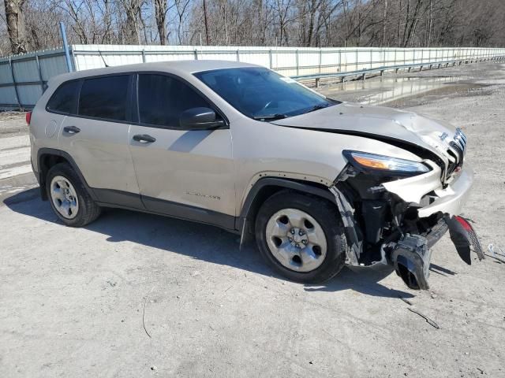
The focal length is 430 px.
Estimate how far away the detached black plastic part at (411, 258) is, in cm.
301.0
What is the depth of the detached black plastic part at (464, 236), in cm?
320.1
